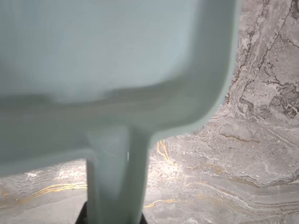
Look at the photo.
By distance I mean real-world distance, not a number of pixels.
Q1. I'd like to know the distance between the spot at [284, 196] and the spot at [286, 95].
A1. 14.5 centimetres

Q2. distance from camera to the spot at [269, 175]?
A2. 30.8 centimetres

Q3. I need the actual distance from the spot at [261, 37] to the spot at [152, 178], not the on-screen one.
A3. 23.1 centimetres

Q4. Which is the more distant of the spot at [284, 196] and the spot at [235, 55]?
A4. the spot at [284, 196]

